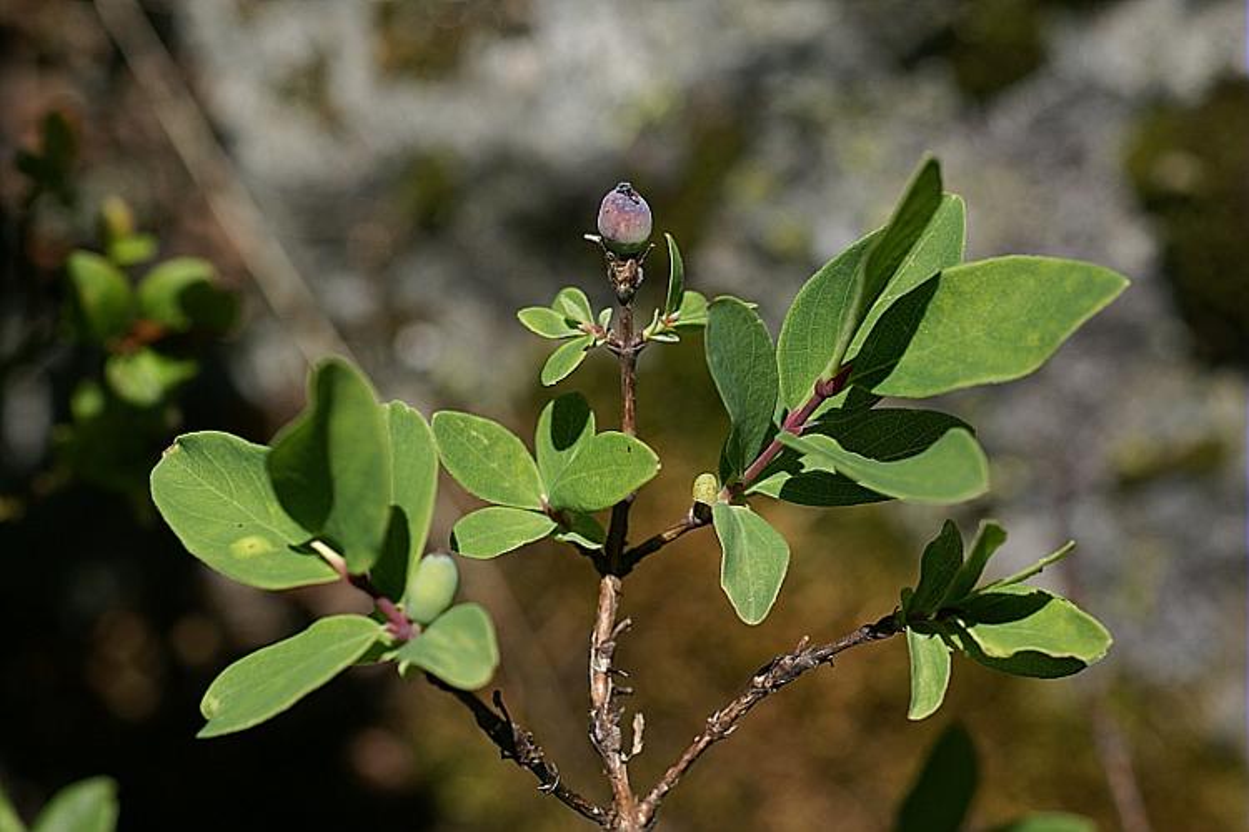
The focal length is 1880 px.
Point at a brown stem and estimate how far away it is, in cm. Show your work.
Pixel: (758, 694)
Edge pixels: (638, 807), (891, 614)
Size in pixels = sqrt((891 - 638)^2 + (807 - 614)^2) = 318 px
Actual size: about 4.0 cm
Depth = focal length * actual size / size in pixels = 1880 * 4.0 / 318 = 23.6 cm
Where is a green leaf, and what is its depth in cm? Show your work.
Pixel: (981, 323)
Edge pixels: (855, 370), (1121, 277)
Size in pixels = sqrt((1121 - 855)^2 + (370 - 277)^2) = 282 px
Actual size: about 3.2 cm
Depth = focal length * actual size / size in pixels = 1880 * 3.2 / 282 = 21.3 cm
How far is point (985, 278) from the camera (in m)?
0.211
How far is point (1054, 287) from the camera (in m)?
0.204
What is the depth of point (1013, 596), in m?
0.224
